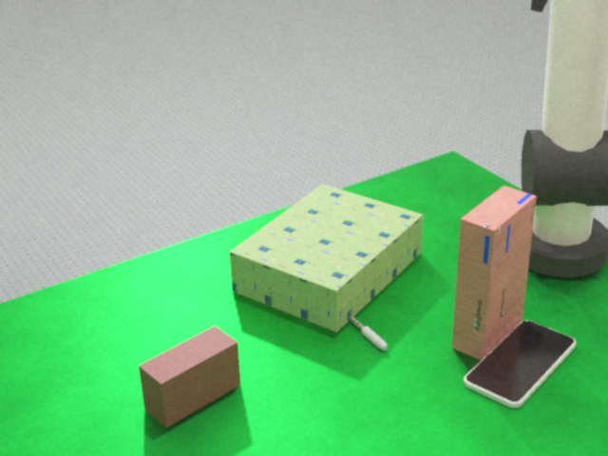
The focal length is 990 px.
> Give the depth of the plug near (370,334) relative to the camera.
Approximately 1.18 metres
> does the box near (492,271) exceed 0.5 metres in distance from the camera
Yes
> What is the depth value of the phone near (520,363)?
Approximately 1.13 metres
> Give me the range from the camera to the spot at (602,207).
Approximately 2.94 metres
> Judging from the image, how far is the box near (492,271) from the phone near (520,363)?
Approximately 0.12 metres
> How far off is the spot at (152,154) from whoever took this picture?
Approximately 3.31 metres
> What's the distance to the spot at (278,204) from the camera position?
Approximately 3.00 metres
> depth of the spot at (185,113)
Approximately 3.58 metres
